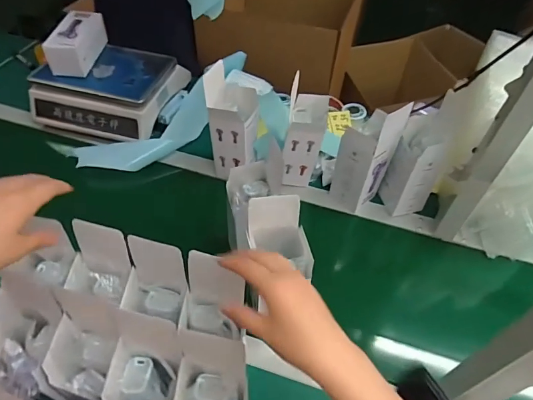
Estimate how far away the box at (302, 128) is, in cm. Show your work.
Endpoints: (299, 71), (282, 183)
Real span ~ 22.2 cm
Span in the image = sqrt((299 - 282)**2 + (183 - 71)**2) = 113 px
Focal length ~ 390 px
Depth = focal length * real span / span in the image = 390 * 22.2 / 113 = 76.6 cm
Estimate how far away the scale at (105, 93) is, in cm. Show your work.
Endpoints: (29, 74), (170, 99)
Real span ~ 34.4 cm
Span in the image = sqrt((170 - 29)**2 + (99 - 74)**2) = 143 px
Depth = focal length * real span / span in the image = 390 * 34.4 / 143 = 93.8 cm
